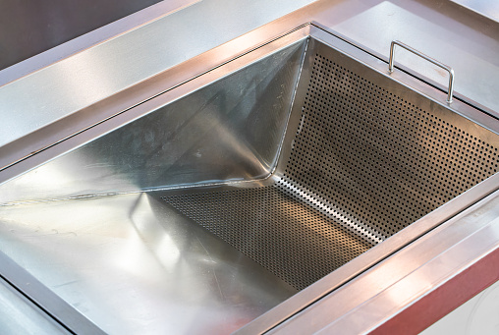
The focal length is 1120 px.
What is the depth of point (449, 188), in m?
1.72
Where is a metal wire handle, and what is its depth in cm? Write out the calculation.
Location: (426, 58)
Opposite edges: (390, 45), (453, 83)
Span in the image = √((453 − 390)² + (83 − 45)²) = 74 px
Actual span ≈ 11.0 cm
Depth = focal length × actual span ÷ span in the image = 1120 × 11.0 ÷ 74 = 166.5 cm
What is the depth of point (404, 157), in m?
1.77
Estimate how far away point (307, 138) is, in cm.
187.8
